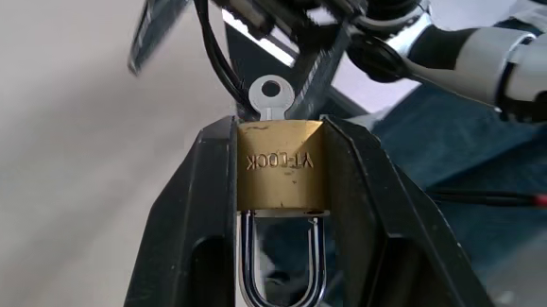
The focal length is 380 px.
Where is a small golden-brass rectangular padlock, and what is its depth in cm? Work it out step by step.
Location: (281, 179)
Endpoints: (282, 120), (282, 215)
Apparent size = 215 - 120 = 95 px
True size ≈ 2.4 cm
Depth = focal length · true size / apparent size = 380 · 2.4 / 95 = 9.6 cm
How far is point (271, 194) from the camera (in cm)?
9.1
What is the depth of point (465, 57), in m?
0.296
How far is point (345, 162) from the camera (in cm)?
8.3
